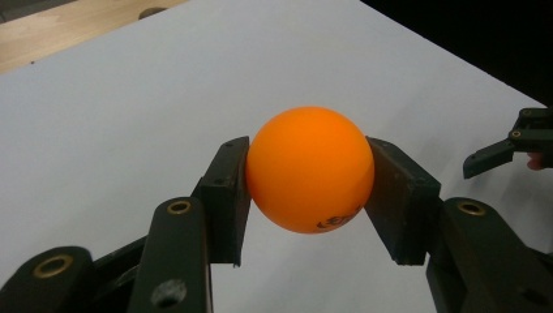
[request] Find out if the point at x=170, y=20 is farther than 610 mm from the camera
[reply] No
[request] Find out if the point at x=457, y=298 is farther than 38 mm from the camera
[reply] Yes
[request] Find out if the point at x=374, y=244 is farther than 90 mm from the camera
[reply] Yes
[request] Find out if the orange ball near x=309, y=168 is farther than 120 mm from the camera
[reply] No
